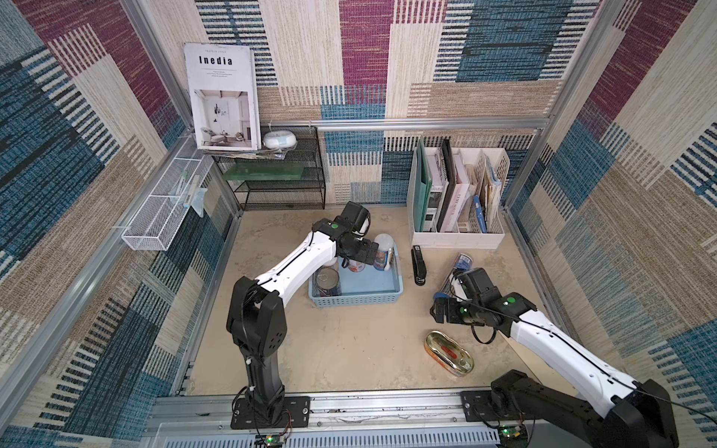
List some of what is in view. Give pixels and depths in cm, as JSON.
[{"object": "green folder", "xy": [422, 181], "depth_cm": 86.4}, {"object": "black wire mesh shelf", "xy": [307, 193], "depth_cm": 121.4}, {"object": "green tray on shelf", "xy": [271, 170], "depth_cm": 107.3}, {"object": "Inedia magazine", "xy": [224, 90], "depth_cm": 78.1}, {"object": "white round device", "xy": [284, 139], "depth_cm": 88.3}]
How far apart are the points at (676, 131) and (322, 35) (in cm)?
84.4
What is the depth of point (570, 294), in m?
0.91
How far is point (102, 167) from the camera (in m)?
0.62
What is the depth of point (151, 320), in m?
0.77
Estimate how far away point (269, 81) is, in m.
0.85
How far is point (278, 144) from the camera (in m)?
0.88
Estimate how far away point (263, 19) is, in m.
0.73
